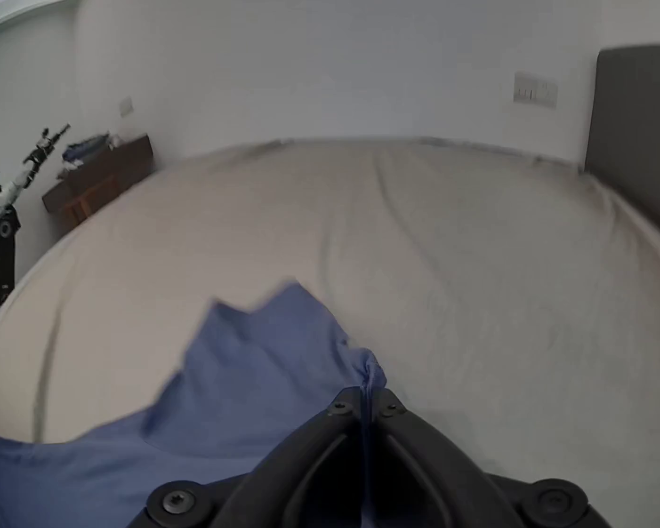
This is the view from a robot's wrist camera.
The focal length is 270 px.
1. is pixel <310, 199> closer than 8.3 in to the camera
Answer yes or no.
no
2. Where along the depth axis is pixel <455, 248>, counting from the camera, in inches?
about 12.5 in
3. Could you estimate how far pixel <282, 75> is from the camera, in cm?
about 92.4 cm
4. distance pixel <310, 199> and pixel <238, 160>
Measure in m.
about 0.587 m
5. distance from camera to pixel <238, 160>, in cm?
about 92.5 cm
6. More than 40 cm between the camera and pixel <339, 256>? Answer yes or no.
no
